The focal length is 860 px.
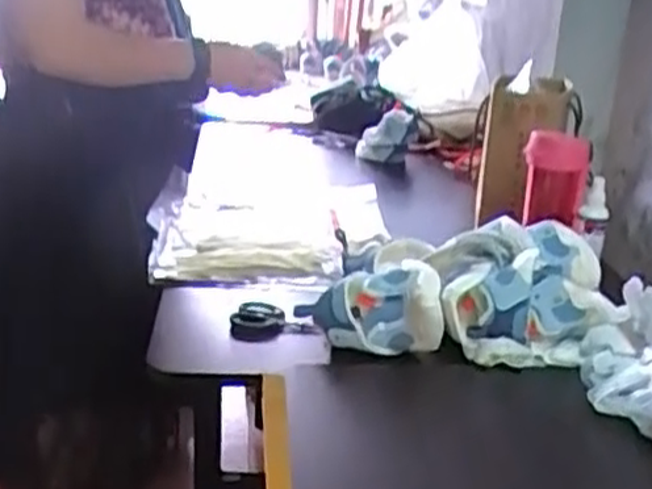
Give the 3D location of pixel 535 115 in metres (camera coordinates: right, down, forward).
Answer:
(0.292, -0.181, 1.211)

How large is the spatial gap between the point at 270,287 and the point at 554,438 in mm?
408

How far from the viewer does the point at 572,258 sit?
1.058 meters

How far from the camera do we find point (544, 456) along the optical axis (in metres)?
0.806

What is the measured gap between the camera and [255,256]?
1.105m

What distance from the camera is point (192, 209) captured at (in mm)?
1344

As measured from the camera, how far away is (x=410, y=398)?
33.95 inches

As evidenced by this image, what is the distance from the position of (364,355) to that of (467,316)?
12.3 cm

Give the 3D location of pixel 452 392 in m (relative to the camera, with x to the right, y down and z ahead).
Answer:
(0.126, 0.147, 0.856)

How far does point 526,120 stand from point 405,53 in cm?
99.0

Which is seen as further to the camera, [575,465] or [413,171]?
[413,171]

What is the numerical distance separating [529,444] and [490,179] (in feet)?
2.065

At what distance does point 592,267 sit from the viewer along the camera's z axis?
1080 millimetres

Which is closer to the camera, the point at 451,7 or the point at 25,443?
the point at 25,443

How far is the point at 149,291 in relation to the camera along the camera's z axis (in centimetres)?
106.7

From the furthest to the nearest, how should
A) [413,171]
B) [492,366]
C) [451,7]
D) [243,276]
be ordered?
[451,7]
[413,171]
[243,276]
[492,366]

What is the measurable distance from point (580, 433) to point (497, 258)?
235 millimetres

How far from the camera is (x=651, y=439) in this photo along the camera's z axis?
74.3 cm

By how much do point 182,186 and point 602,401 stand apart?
781 mm

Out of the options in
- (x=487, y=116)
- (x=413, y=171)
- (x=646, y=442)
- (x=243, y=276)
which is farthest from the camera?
(x=413, y=171)

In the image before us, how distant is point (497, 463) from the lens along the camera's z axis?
2.738 ft

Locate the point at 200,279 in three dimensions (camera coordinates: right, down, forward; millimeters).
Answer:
(-153, 42, 1035)

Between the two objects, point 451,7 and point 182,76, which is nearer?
point 182,76
